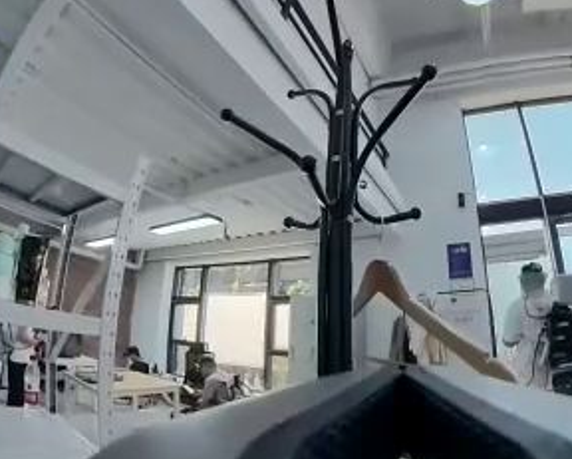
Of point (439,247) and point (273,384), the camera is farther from point (273,384).
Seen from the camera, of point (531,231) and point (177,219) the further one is point (177,219).
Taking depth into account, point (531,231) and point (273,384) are 406 cm apart.
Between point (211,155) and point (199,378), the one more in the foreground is point (211,155).
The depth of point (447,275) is 316 cm.
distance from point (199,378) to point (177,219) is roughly 205 cm
